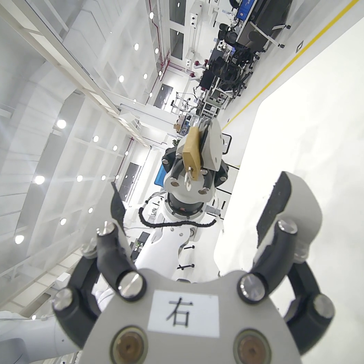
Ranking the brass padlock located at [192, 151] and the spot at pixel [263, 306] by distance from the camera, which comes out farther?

the brass padlock located at [192, 151]

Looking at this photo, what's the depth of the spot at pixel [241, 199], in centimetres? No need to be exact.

50 centimetres

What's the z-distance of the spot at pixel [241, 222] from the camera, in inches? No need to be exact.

18 inches

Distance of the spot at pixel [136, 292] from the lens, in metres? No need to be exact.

0.06 metres

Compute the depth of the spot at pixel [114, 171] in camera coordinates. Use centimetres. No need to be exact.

545 centimetres

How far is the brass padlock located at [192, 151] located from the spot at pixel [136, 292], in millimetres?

114 millimetres

